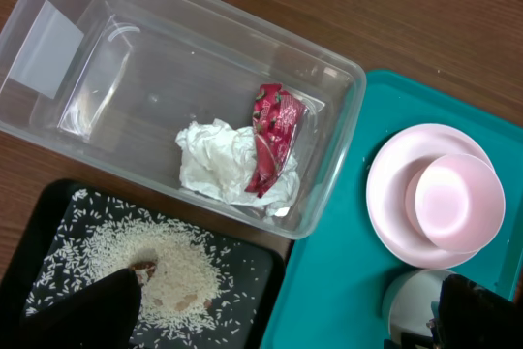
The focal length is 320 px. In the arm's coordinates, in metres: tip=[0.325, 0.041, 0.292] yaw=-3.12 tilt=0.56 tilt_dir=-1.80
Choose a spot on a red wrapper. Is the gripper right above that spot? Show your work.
Red wrapper: pixel (278, 108)
Where the gripper would land: (253, 227)
Offset right in the picture ≈ 0.026 m
Offset up in the picture ≈ 0.133 m
Picture right, in the arm's axes = (cos(yaw), sin(yaw)) = (cos(-3.12), sin(-3.12)) = (-1.000, -0.022)
Picture up, in the arm's axes = (-sin(yaw), cos(yaw)) = (0.022, -1.000)
Move = offset right · picture right + offset up · picture up = 0.026 · (-1.000, -0.022) + 0.133 · (0.022, -1.000) = (-0.023, -0.134) m
New position = tip + move = (0.325, 0.041) + (-0.023, -0.134) = (0.302, -0.093) m
Distance to move = √((-0.023)² + (-0.134)²) = 0.136 m
Lined up (within 0.02 m)? 0.136 ≥ 0.02, so no
